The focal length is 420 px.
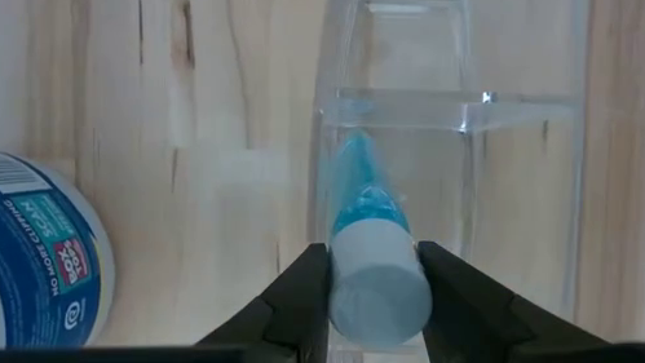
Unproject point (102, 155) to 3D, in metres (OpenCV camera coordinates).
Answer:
(-0.098, -0.011, 0.189)

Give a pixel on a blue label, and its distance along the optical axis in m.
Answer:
(0, 262), 0.127 m

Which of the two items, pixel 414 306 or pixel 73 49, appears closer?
pixel 414 306

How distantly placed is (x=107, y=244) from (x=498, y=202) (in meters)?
0.174

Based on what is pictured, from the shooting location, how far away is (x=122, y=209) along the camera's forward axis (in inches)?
7.50

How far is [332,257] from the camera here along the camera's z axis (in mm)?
94

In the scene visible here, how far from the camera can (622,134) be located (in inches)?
7.16

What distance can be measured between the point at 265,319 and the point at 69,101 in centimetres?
17.0

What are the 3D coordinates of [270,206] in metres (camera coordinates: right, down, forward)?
(-0.023, 0.011, 0.189)

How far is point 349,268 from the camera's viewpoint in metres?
0.084

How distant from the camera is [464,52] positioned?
0.182m

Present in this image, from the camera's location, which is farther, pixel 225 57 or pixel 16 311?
pixel 225 57

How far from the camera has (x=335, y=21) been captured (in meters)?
0.183

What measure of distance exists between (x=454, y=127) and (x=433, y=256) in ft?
0.345

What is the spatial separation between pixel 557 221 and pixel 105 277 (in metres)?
0.200

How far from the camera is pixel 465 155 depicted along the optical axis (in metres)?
0.185

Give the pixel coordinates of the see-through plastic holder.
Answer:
(437,133)

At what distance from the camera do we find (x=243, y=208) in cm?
18.9

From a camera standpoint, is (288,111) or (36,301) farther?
(288,111)
